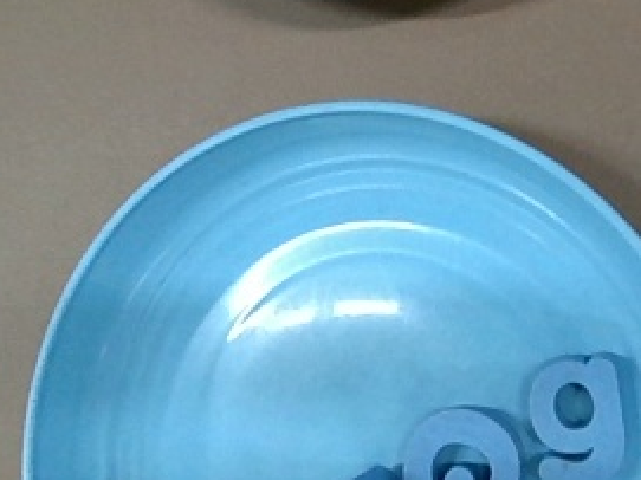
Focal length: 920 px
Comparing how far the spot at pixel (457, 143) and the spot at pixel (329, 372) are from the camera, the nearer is the spot at pixel (457, 143).
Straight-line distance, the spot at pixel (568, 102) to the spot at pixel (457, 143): 3.5 cm.
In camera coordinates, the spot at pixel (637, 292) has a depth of 21.3 cm.
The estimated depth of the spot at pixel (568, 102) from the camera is 23.8 cm.
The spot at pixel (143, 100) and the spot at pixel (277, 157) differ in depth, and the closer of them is the spot at pixel (277, 157).
